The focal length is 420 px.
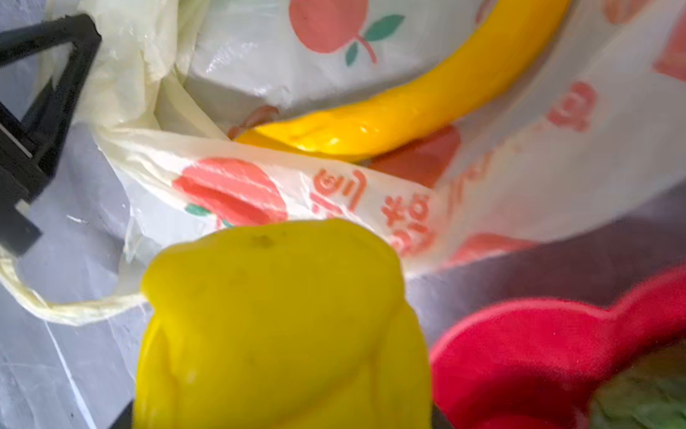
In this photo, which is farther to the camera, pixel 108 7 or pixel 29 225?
pixel 108 7

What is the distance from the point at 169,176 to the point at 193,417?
0.147 meters

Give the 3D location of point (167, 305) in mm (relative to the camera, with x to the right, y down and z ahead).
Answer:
(-32, 15, 74)

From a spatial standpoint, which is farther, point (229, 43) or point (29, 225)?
point (229, 43)

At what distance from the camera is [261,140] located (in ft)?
0.670

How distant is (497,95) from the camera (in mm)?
192

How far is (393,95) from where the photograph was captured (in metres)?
0.193

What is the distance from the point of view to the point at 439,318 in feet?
0.753

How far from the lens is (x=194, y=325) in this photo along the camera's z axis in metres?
0.072

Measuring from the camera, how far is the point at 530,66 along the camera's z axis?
190mm

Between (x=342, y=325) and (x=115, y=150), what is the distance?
171 millimetres

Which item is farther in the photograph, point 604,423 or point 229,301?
point 604,423

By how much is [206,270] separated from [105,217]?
225 mm

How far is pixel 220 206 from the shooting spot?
0.625ft

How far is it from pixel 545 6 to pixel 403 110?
66mm

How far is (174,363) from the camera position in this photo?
2.80 inches

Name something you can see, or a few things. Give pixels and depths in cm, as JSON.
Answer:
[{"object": "yellow banana", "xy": [494, 39], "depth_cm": 18.5}, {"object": "yellow lemon", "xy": [278, 367], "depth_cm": 7.2}]

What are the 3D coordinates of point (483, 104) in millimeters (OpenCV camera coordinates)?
(59, -46, 194)
